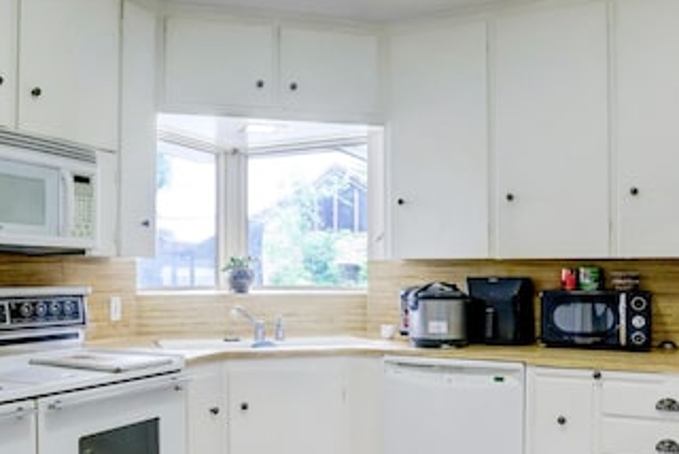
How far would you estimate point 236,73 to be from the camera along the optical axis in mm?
3268

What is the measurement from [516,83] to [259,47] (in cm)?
119

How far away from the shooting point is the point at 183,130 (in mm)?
3528

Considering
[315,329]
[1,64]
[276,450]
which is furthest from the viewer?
[315,329]

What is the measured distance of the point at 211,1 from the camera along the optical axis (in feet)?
10.5

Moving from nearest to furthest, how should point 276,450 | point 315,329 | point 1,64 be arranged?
point 1,64 < point 276,450 < point 315,329

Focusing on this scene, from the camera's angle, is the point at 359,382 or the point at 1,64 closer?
the point at 1,64

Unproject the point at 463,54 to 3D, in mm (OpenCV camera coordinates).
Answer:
(566, -793, 3316)

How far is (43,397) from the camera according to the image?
204cm

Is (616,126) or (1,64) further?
(616,126)

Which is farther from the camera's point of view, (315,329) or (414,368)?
(315,329)

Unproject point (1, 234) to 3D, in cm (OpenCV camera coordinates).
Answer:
(-112, 3, 224)

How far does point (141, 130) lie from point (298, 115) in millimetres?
746

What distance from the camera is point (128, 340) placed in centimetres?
319

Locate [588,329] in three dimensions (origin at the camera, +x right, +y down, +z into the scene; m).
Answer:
(1.08, 0.45, 3.08)

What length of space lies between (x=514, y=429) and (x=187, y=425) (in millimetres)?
1300

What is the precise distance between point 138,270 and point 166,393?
1015mm

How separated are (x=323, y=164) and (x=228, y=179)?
52 centimetres

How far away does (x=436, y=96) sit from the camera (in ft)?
11.0

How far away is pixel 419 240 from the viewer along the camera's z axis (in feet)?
11.0

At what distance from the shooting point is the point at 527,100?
10.5ft

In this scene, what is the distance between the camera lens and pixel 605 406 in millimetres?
2651

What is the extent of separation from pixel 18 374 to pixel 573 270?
238cm
